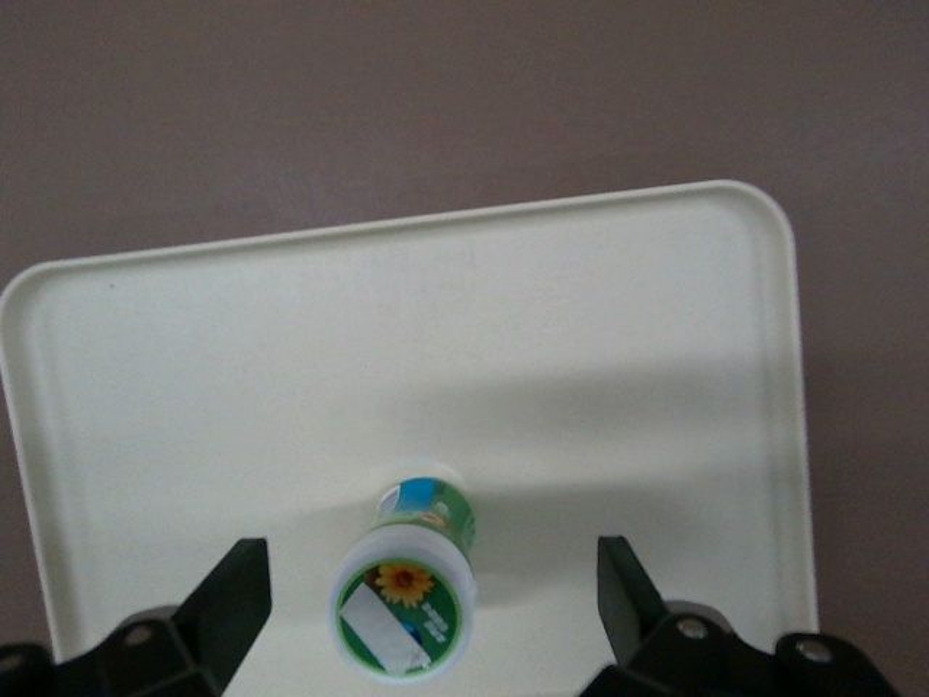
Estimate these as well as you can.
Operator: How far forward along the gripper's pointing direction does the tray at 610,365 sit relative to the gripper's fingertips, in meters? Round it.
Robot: 0.13
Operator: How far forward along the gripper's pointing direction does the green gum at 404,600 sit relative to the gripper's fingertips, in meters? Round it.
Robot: 0.04
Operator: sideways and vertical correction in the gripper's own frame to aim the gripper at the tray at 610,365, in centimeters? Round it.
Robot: 8 to the right / 3 up
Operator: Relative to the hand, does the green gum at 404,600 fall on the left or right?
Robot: left
